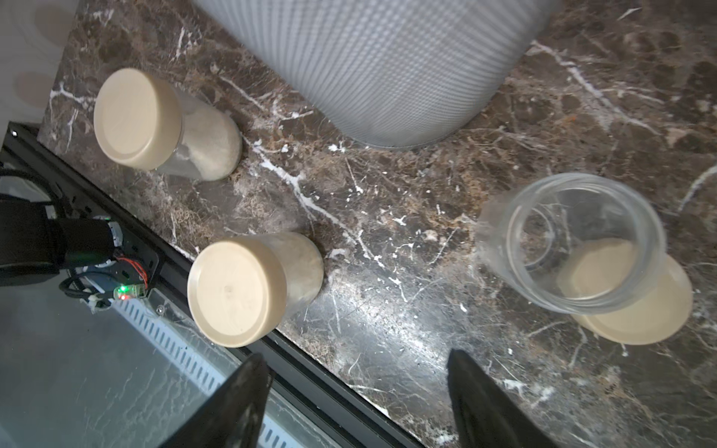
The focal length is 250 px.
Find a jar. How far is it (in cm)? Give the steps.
Location: (158, 129)
Endpoints: (154, 169), (180, 90)
Apparent size = √((180 - 154)² + (169 - 90)²) = 83 px
Physical size ≈ 7.5 cm
Depth = focal length × physical size / apparent size = 250 × 7.5 / 83 = 22.6 cm
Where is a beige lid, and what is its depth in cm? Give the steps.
Location: (138, 112)
Endpoints: (95, 108), (181, 129)
Apparent size = √((181 - 95)² + (129 - 108)²) = 89 px
Physical size ≈ 8.3 cm
Depth = focal length × physical size / apparent size = 250 × 8.3 / 89 = 23.3 cm
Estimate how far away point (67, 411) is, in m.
0.41
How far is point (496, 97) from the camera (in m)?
0.25
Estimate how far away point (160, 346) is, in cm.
35.8
